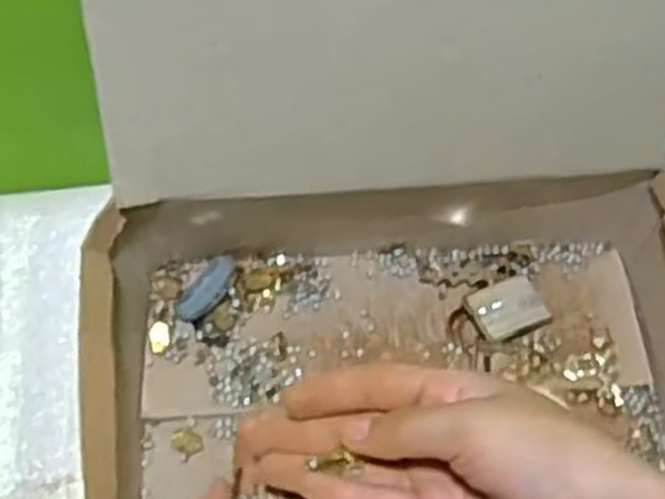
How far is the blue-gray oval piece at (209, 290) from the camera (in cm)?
61.0
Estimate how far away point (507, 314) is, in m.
0.600
